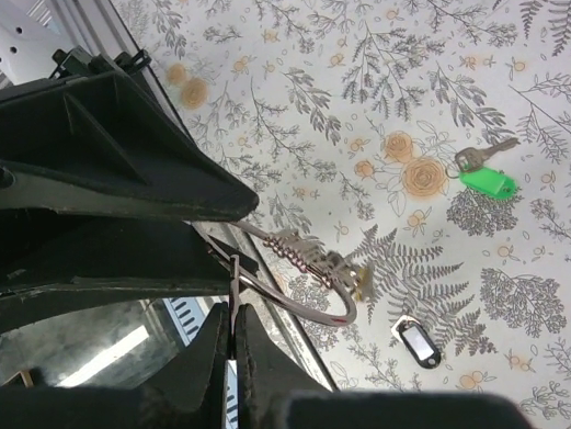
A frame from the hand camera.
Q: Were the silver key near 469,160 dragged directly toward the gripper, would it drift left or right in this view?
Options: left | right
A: left
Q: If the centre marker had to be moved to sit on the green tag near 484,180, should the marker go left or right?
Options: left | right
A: right
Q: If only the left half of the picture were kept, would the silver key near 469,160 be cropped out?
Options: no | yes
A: yes
